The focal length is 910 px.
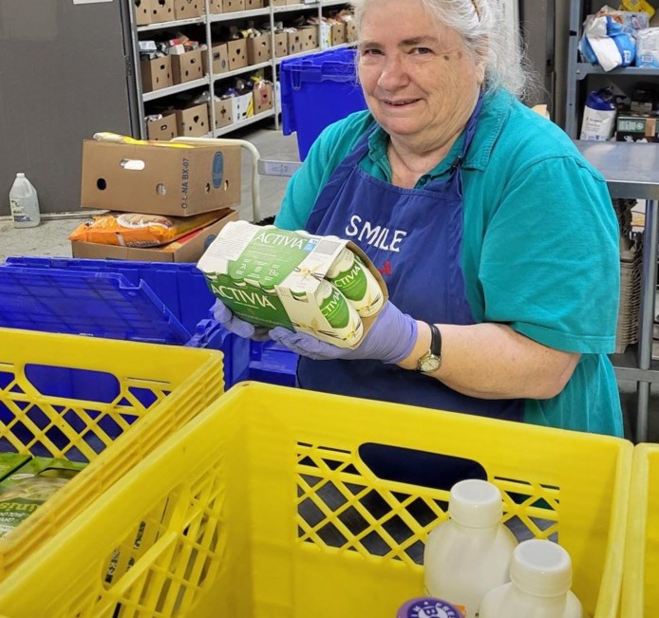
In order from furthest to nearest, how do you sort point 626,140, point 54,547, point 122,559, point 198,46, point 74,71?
point 198,46 → point 74,71 → point 626,140 → point 122,559 → point 54,547

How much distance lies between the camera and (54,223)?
6.09m

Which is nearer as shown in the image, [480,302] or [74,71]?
[480,302]

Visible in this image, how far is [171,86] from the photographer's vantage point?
22.5 ft

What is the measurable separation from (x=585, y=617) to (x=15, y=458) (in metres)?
0.78

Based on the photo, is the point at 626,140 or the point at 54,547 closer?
the point at 54,547

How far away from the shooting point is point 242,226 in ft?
3.51

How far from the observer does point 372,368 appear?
5.10 ft

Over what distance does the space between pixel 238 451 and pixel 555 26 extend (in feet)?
13.5

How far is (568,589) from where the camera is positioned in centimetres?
79

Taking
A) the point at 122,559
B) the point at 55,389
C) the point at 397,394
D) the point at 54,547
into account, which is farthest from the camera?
the point at 55,389

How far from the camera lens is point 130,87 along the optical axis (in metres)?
6.06

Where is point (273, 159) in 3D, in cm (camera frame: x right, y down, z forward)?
(-21, -56, 348)

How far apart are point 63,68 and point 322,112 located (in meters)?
3.18

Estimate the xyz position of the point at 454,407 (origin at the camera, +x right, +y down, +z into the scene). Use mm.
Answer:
(207, 163, 1501)

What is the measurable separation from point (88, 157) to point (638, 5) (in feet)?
9.70

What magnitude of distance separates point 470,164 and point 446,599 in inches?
33.6

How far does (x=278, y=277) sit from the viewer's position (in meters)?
0.99

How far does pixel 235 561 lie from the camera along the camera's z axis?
1052 mm

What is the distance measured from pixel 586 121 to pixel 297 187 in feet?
10.6

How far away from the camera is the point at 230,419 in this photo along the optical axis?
3.33 ft

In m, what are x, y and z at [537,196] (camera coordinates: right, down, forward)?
(0.33, -0.18, 1.44)

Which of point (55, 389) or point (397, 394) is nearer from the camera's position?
point (397, 394)
